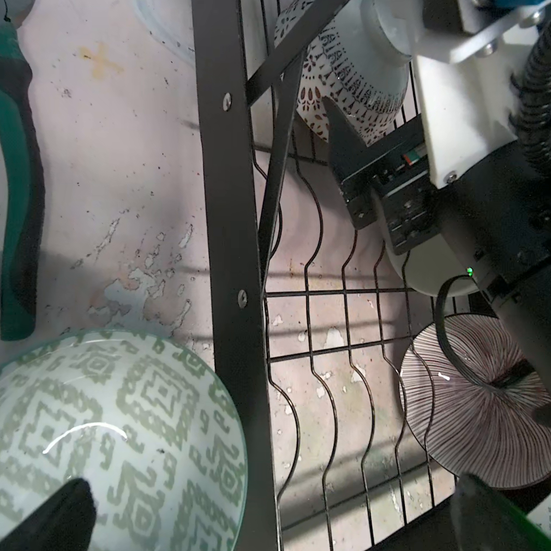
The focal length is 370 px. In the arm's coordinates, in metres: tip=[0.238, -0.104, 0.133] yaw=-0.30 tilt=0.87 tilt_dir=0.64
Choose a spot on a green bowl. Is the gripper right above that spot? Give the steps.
Green bowl: at (65, 449)
Going straight down, the gripper lands at: (136, 429)
Error right in the picture ~ -0.031 m
Error up in the picture ~ -0.005 m
Picture right, in the arm's axes = (cos(yaw), sin(yaw)) = (cos(-0.30), sin(-0.30)) = (0.955, -0.296)
Picture up, in the arm's axes = (-sin(yaw), cos(yaw)) = (0.296, 0.955)
Move = error right * picture right + error up * picture up = -0.031 * (0.955, -0.296) + (-0.005) * (0.296, 0.955) = (-0.031, 0.004) m
Goal = tip + move = (0.238, -0.104) + (-0.031, 0.004) = (0.207, -0.100) m
Length of the move = sqrt((-0.031)**2 + 0.004**2) = 0.031 m
Lined up (within 0.02 m)? 0.031 >= 0.02, so no
